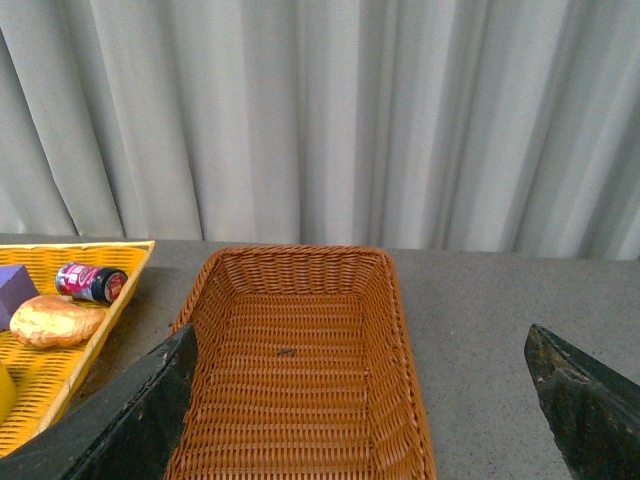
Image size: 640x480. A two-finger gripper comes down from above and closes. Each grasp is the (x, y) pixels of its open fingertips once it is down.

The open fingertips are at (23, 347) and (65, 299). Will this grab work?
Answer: Yes

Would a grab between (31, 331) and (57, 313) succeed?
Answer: No

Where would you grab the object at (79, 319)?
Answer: [[24, 349], [70, 298]]

